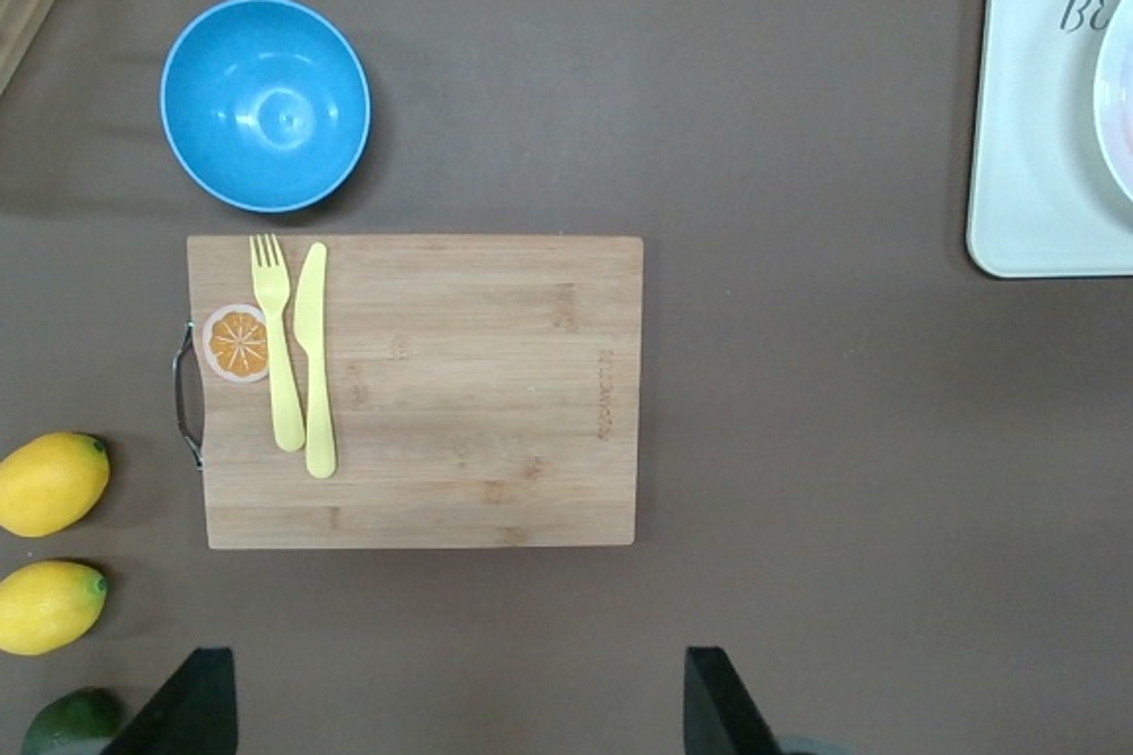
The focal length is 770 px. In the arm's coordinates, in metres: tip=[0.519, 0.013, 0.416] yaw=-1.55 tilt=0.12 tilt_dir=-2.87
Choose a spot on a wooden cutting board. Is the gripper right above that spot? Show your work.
Wooden cutting board: at (484, 352)
Going straight down, the gripper lands at: (478, 349)
Error right in the picture ~ 0.004 m
Error up in the picture ~ -0.003 m
Picture right, in the arm's axes = (cos(yaw), sin(yaw)) = (cos(-1.55), sin(-1.55)) = (0.021, -1.000)
Picture up, in the arm's axes = (-sin(yaw), cos(yaw)) = (1.000, 0.021)
Move = error right * picture right + error up * picture up = 0.004 * (0.021, -1.000) + (-0.003) * (1.000, 0.021) = (-0.003, -0.004) m
Target = tip + move = (0.519, 0.013) + (-0.003, -0.004) = (0.516, 0.009) m
Distance to move = sqrt((-0.003)**2 + (-0.004)**2) = 0.005 m
Lined up (within 0.02 m)? 0.005 < 0.02, so yes
